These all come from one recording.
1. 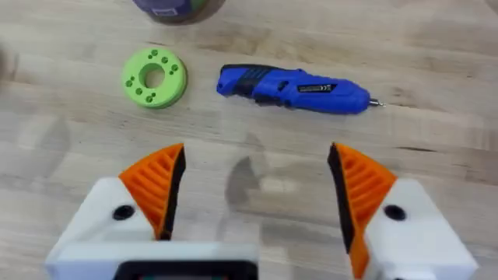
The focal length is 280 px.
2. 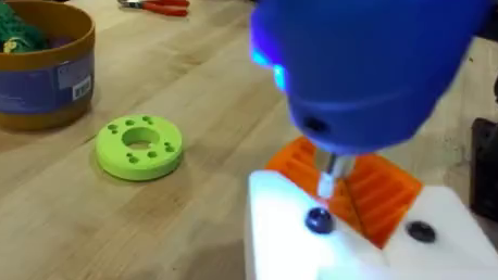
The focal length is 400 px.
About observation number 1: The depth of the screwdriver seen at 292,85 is 351 mm.
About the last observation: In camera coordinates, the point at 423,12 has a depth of 71 mm.
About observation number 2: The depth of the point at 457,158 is 497 mm.
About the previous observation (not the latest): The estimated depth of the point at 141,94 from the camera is 401 mm.
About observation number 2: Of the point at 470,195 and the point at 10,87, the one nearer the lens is the point at 10,87.
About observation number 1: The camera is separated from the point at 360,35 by 422 mm.
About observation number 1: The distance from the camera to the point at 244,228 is 390 mm.
